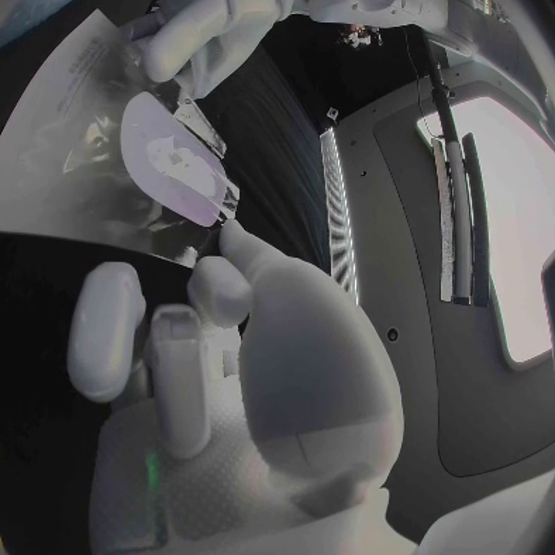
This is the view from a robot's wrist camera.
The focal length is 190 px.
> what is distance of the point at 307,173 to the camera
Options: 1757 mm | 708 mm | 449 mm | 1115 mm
1757 mm
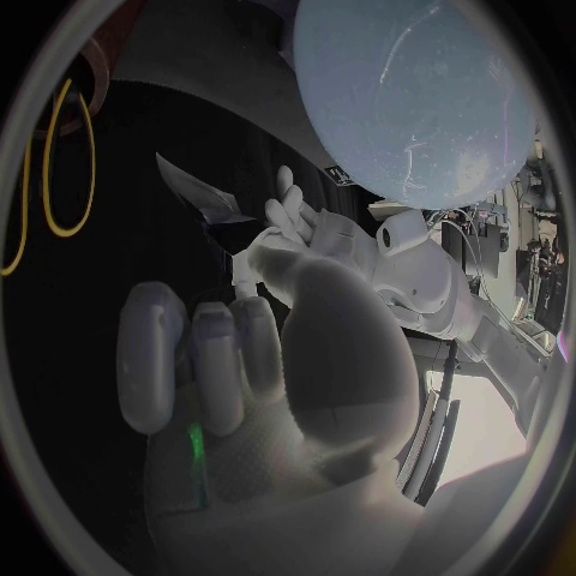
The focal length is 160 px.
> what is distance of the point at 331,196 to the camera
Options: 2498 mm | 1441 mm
1441 mm
